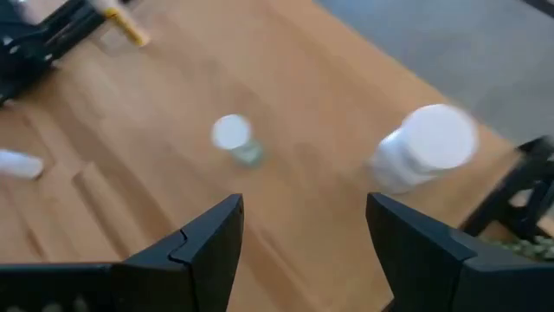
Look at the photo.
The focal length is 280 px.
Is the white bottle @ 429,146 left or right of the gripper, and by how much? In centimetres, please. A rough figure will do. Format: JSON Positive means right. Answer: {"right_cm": 7}
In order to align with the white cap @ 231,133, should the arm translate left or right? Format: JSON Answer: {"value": "left"}
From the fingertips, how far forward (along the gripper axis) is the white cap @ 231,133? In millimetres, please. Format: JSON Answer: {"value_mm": 98}
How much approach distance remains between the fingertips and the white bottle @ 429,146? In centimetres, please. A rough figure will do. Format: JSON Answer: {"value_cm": 5}
